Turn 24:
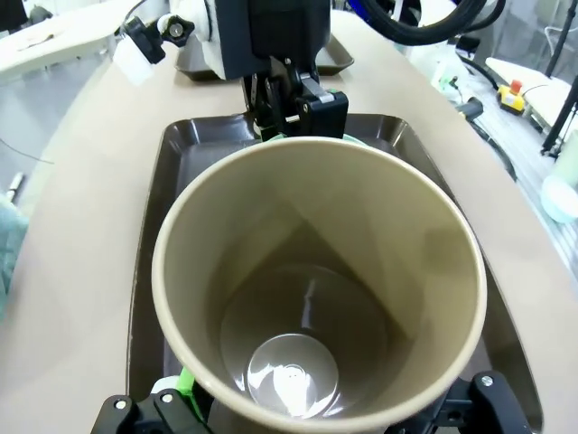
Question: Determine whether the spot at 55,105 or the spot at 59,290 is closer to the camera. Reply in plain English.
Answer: The nearer one is the spot at 59,290.

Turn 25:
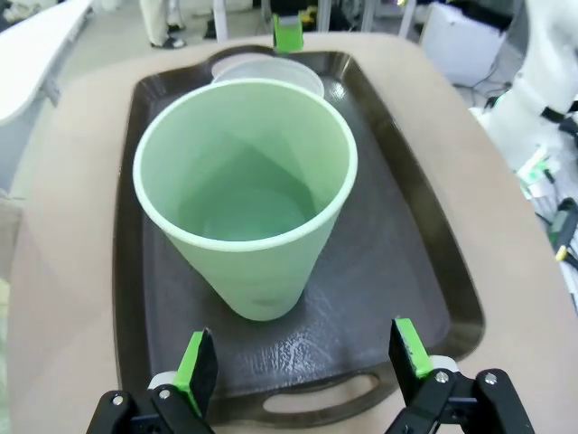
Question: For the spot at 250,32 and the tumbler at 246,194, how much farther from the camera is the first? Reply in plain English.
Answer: Depth difference is 191.0cm.

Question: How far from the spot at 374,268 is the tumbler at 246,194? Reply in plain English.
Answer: It comes to 13.1cm.

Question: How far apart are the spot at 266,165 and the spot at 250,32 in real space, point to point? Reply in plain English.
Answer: I get 237.5cm.

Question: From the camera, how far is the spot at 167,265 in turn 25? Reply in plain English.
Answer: It's about 26.6cm away.

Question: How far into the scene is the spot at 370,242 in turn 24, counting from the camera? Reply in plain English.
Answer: That's 14.4cm.

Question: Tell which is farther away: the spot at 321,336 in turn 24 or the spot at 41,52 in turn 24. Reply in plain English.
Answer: That would be the spot at 41,52 in turn 24.

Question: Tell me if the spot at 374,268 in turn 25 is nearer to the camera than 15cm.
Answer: no

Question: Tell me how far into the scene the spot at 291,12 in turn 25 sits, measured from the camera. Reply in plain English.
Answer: 22.6cm from the camera.

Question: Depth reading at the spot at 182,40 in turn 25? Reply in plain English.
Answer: That's 203.7cm.

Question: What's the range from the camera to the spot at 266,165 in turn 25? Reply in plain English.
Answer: The depth is 18.8cm.

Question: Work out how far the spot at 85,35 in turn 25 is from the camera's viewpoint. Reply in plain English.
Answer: It's about 230.9cm away.

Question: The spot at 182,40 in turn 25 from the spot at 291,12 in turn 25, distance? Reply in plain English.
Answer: approx 228.1cm

